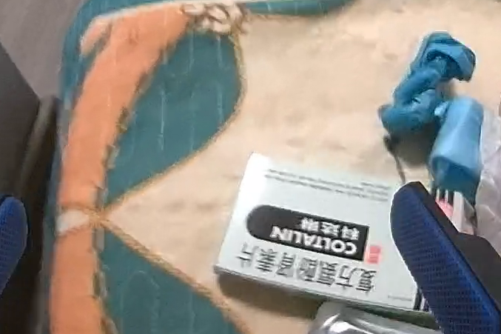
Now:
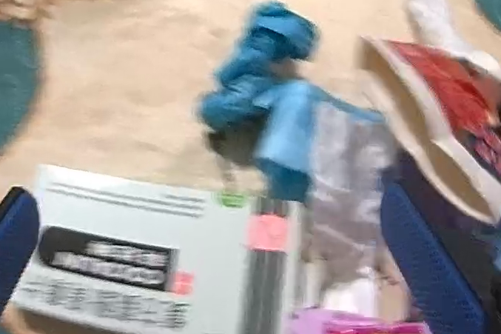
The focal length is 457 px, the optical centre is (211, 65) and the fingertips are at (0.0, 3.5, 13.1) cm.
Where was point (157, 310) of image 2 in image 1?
[350, 276]
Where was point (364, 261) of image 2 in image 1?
out of view
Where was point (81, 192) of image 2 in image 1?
[290, 178]
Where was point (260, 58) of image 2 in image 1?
[437, 76]
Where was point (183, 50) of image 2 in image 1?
[361, 69]
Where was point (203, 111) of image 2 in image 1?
[387, 118]
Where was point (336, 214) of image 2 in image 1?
[496, 197]
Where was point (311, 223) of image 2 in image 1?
[472, 208]
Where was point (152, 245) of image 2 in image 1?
[348, 222]
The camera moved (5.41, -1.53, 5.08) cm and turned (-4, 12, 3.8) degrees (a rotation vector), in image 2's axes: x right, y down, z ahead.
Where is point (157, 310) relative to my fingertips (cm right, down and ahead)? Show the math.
Match in image 1: (350, 276)
Lens distortion: too large to triangulate
Depth ≈ 17.0 cm
Right of the camera ≈ -2.2 cm
Down from the camera ≈ 10.2 cm
From the fingertips = (right, down, depth) - fingertips = (-2.2, 10.2, 17.0) - (0.0, 3.5, 13.1) = (-2.2, 6.7, 3.9) cm
Would the fingertips close on that exact spot? no
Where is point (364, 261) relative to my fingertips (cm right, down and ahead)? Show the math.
Match in image 1: out of view, so can't triangulate
Depth ≈ 19.9 cm
Right of the camera ≈ 7.5 cm
Down from the camera ≈ 9.6 cm
From the fingertips = (right, down, depth) - fingertips = (7.5, 9.6, 19.9) - (0.0, 3.5, 13.1) = (7.5, 6.1, 6.8) cm
Would the fingertips close on that exact spot? no
